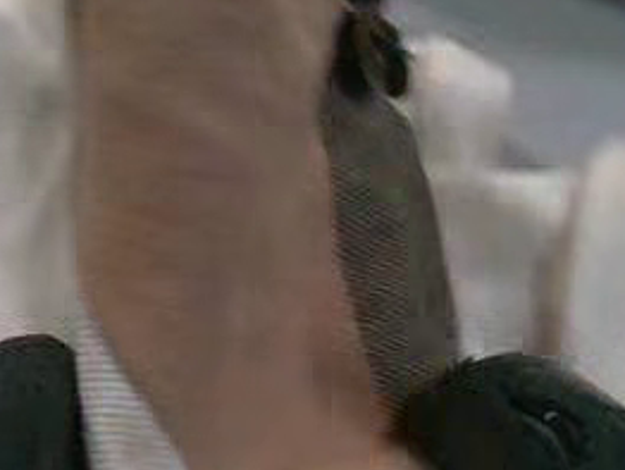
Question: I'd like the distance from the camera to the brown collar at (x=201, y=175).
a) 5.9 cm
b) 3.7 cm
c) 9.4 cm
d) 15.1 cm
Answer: c) 9.4 cm

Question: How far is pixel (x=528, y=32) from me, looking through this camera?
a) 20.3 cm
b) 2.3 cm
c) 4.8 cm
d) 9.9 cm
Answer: a) 20.3 cm

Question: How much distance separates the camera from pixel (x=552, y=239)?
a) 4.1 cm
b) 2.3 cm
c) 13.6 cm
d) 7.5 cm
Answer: c) 13.6 cm

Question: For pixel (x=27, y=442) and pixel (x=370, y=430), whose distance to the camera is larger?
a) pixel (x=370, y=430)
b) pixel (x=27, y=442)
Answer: a) pixel (x=370, y=430)

